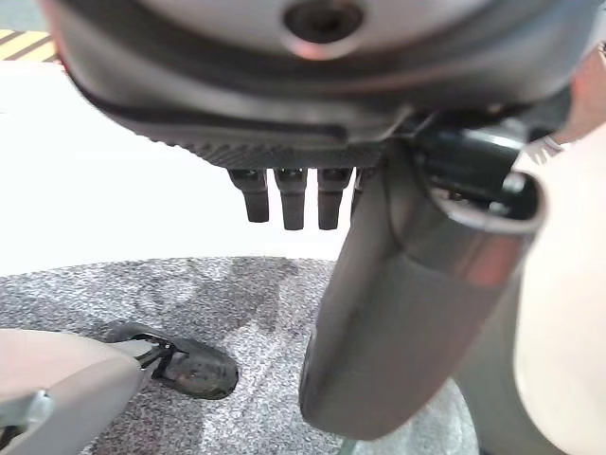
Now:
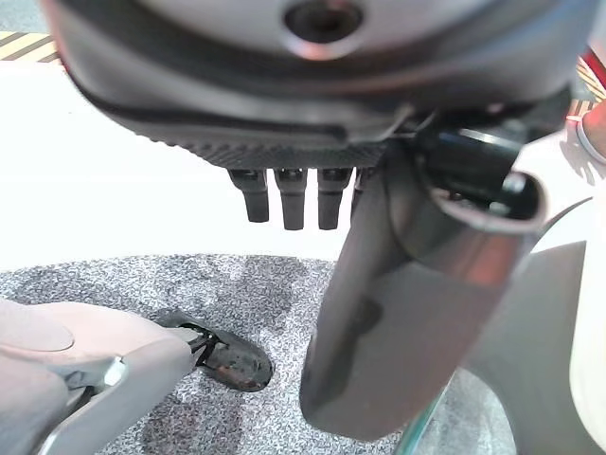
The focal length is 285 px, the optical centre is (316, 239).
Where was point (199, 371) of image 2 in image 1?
[158, 383]
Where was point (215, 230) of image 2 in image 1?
[170, 233]
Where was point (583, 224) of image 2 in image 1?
hidden
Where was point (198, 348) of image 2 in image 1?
[151, 361]
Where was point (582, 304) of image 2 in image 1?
[526, 292]
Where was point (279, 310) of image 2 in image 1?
[244, 313]
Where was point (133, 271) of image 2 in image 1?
[80, 282]
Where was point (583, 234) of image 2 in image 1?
hidden
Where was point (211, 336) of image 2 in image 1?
[168, 346]
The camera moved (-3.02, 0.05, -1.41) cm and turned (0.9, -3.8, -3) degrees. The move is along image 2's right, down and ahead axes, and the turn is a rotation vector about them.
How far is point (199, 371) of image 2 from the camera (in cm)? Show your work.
Same point in image 1: (158, 383)
Lens distortion: small
With the camera's turn undone = (158, 383) rotated by (-0.9, 3.8, 3) degrees = (174, 376)
Shift in x = 174 − 199 = -25 px
Pixels from centre = 174 − 316 = -142 px
Depth = (focal length × move right − pixels from centre × move ahead) ÷ shift = (285 × (-3.02) − (-142) × (-1.41)) ÷ (-25) = (-860.7 − 200.22) ÷ (-25) = -1060.92 ÷ (-25) = 42.4 cm
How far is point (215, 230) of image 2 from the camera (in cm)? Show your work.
Same point in image 1: (170, 233)
Lens distortion: small
With the camera's turn undone = (170, 233) rotated by (-0.9, 3.8, 3) degrees = (194, 231)
Shift in x = 194 − 215 = -21 px
Pixels from centre = 194 − 316 = -122 px
Depth = (focal length × move right − pixels from centre × move ahead) ÷ shift = (285 × (-3.02) − (-122) × (-1.41)) ÷ (-21) = (-860.7 − 172.02) ÷ (-21) = -1032.72 ÷ (-21) = 49.2 cm
